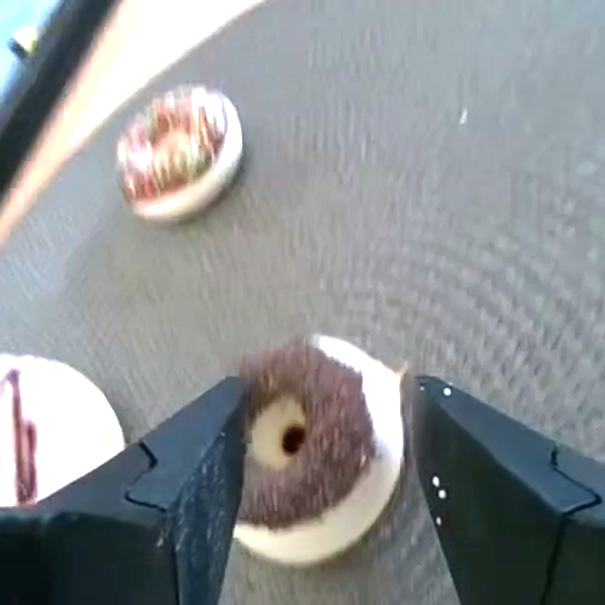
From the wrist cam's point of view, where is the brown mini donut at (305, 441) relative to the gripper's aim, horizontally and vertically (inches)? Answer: left 0.2 inches, then down 0.6 inches
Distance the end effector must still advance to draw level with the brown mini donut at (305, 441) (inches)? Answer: 0.3 inches
